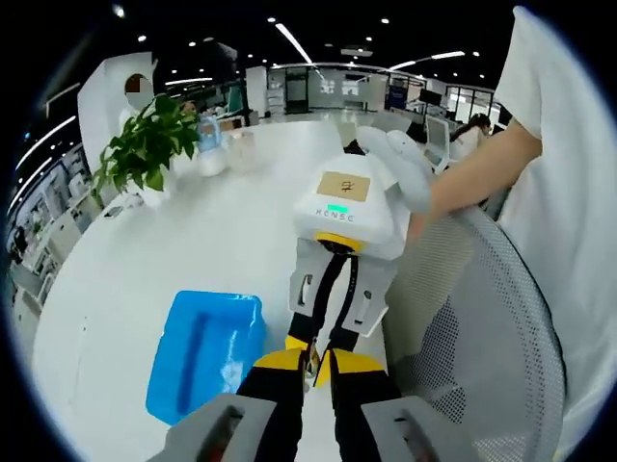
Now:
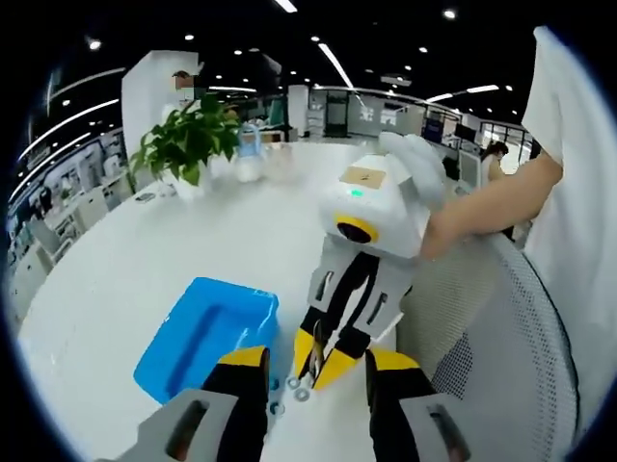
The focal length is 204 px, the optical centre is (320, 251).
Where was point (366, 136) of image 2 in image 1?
[328, 108]
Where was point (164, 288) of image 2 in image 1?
[150, 305]
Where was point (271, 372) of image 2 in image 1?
hidden
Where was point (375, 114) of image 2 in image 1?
[336, 86]
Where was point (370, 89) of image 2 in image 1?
[330, 62]
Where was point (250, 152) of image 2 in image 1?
[211, 145]
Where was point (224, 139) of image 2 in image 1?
[183, 137]
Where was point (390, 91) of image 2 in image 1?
[351, 63]
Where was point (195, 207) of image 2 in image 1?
[163, 212]
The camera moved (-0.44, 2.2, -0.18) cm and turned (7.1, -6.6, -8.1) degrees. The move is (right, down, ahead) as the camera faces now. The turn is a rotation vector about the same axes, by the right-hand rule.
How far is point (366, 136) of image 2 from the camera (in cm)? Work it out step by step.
In image 1: (328, 108)
Lens distortion: too large to triangulate
Depth by eye ≈ 499.0 cm
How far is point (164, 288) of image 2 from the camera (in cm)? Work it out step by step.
In image 1: (150, 305)
Lens distortion: too large to triangulate
Depth by eye ≈ 27.5 cm
